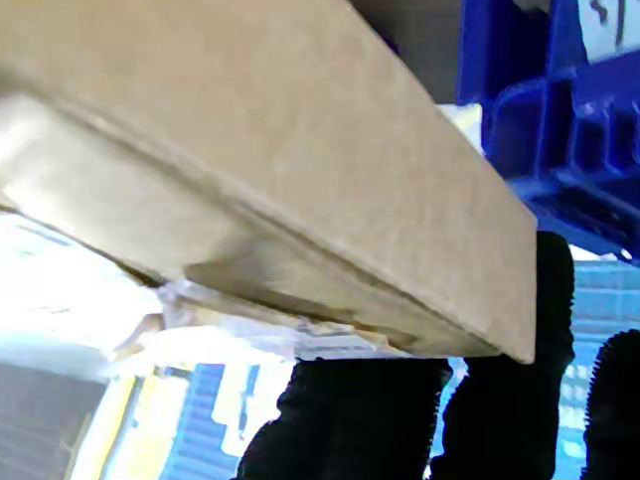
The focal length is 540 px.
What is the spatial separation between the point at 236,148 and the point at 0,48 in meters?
0.021

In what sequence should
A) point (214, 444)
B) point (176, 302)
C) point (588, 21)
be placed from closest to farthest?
point (176, 302)
point (588, 21)
point (214, 444)

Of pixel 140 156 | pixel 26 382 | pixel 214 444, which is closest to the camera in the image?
pixel 140 156

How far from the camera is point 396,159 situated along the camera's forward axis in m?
0.076

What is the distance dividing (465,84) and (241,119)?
7.34 inches

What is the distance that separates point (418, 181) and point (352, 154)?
15mm

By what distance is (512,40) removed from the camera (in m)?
0.231

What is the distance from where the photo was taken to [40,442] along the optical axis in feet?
2.106

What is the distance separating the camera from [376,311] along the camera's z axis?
0.081 metres

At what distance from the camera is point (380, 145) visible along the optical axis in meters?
0.074

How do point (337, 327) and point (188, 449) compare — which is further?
point (188, 449)

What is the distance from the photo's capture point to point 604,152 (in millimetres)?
173

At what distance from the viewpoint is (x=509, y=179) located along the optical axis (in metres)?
0.200

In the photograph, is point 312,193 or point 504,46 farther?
point 504,46

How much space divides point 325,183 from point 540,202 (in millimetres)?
165

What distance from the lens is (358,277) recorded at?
2.83 inches

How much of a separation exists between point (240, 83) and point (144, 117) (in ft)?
0.040

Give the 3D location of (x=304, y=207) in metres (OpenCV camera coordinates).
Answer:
(-0.002, -0.004, 0.063)

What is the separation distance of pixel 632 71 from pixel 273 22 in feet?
0.482

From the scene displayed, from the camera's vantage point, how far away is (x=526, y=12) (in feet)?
0.782

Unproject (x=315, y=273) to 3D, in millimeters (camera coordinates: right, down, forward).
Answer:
(-1, 5, 71)

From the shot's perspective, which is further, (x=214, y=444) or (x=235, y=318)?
(x=214, y=444)

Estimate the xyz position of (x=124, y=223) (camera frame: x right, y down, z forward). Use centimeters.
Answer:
(-2.2, -0.2, 6.1)
